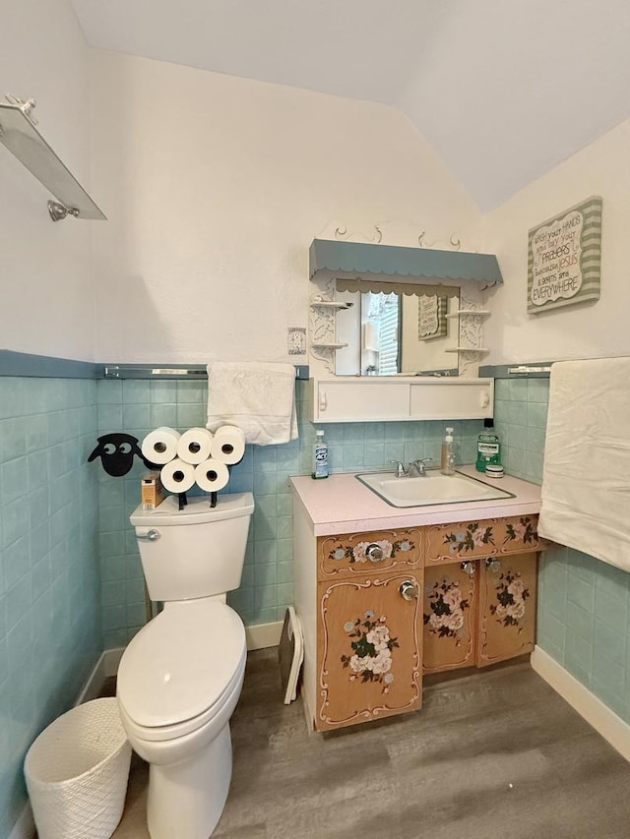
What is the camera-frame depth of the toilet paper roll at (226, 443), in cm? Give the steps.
Opposite edges: (228, 425), (228, 466)
Physical size parallel to the image plane: about 15.8 cm
Size in the image = 466 - 425 = 41 px
Focal length: about 360 px
Distance = focal length * physical size / size in the image = 360 * 15.8 / 41 = 138.7 cm
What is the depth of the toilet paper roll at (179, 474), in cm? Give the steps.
Opposite edges: (178, 458), (178, 494)
Physical size parallel to the image plane: about 13.6 cm
Size in the image = 494 - 458 = 36 px
Distance = focal length * physical size / size in the image = 360 * 13.6 / 36 = 136.0 cm
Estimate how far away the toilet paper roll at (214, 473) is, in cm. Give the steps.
Opposite edges: (212, 458), (212, 493)
Physical size parallel to the image plane: about 13.1 cm
Size in the image = 493 - 458 = 35 px
Distance = focal length * physical size / size in the image = 360 * 13.1 / 35 = 134.7 cm
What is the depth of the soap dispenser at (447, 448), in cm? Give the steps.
Opposite edges: (448, 427), (447, 475)
Physical size parallel to the image plane: about 23.4 cm
Size in the image = sqrt((448 - 447)^2 + (475 - 427)^2) = 48 px
Distance = focal length * physical size / size in the image = 360 * 23.4 / 48 = 175.5 cm
